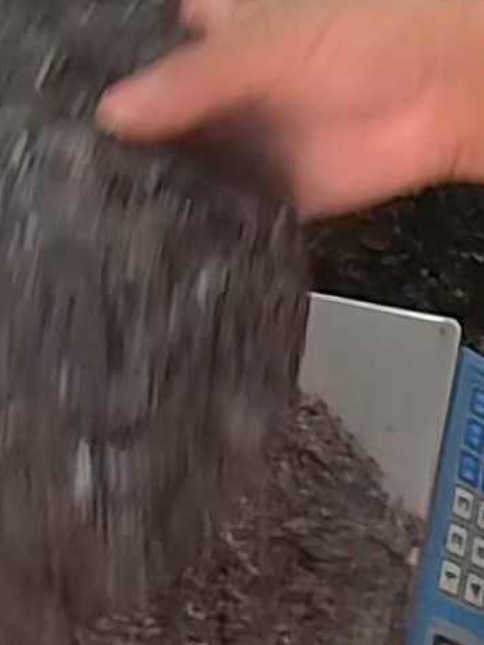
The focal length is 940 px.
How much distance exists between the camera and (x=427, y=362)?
0.473 meters

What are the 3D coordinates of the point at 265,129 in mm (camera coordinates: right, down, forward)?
(7, -59, 281)

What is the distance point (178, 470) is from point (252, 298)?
0.056m

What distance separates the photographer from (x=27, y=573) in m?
0.198

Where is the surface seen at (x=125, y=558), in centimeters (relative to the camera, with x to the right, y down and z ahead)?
(-2.4, 4.9, 21.4)

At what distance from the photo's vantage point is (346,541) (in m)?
0.424

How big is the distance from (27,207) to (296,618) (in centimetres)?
24.4

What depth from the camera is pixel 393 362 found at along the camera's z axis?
0.475 meters

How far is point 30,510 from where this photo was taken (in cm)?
20.7

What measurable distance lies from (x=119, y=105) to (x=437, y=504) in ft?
0.916

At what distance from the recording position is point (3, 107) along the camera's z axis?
24.0cm

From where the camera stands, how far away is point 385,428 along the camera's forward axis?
463 mm

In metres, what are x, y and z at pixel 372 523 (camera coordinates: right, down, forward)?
(0.058, 0.087, 0.424)

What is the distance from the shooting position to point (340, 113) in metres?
0.274

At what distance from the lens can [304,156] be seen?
11.38 inches

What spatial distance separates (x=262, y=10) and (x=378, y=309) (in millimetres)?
241
